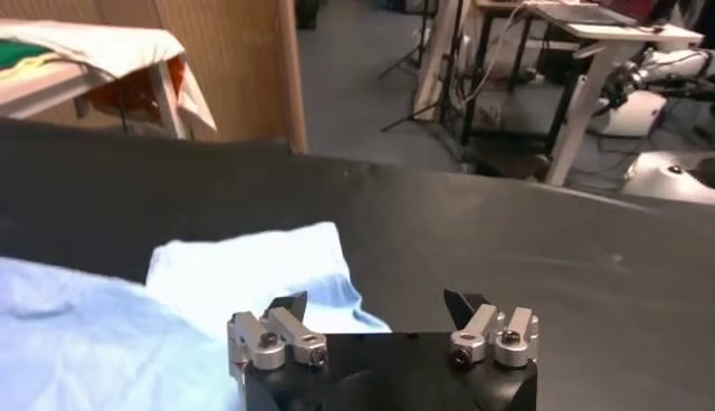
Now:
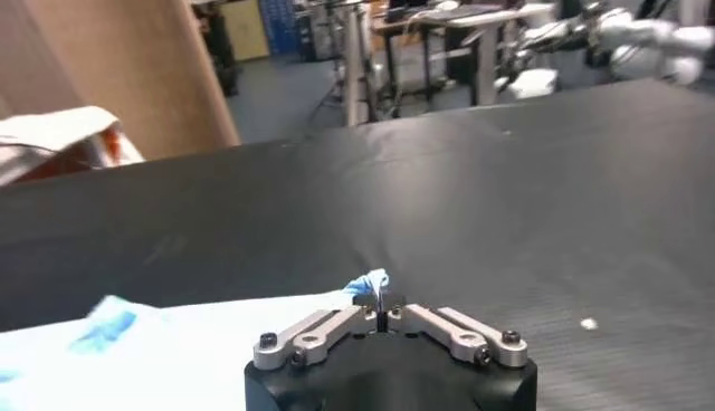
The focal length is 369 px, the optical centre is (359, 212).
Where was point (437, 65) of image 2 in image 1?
[532, 53]
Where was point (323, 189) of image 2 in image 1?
[376, 270]
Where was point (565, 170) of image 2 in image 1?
[694, 363]
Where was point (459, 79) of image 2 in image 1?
[551, 78]
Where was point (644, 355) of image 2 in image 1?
out of view
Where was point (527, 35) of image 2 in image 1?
[652, 58]
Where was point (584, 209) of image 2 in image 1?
out of view
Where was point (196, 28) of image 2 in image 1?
out of view
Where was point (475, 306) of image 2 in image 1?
out of view
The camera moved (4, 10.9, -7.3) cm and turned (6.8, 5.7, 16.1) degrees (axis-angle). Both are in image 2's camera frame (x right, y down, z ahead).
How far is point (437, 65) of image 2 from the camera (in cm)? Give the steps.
Same point in image 1: (532, 53)
Lens distortion: small
With the camera's turn undone = (532, 53) rotated by (-6.8, -5.7, -16.1) degrees = (442, 74)
Disparity in y = 74 - 65 = 9 px, too small to triangulate
Depth by eye ≈ 392.8 cm
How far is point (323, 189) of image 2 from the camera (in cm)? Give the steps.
Same point in image 1: (376, 270)
Lens distortion: small
With the camera's turn undone = (376, 270) rotated by (-6.8, -5.7, -16.1) degrees = (362, 313)
Disparity in y = 313 - 189 = 124 px
Pixels from centre = 313 - 212 = 101 px
Depth = (focal length × move down - pixels from centre × move ahead) / disparity = (369 × 10.9 - 101 × (-7.3)) / 124 = (4022.1 - (-737.3)) / 124 = 4759.4 / 124 = 38.4 cm
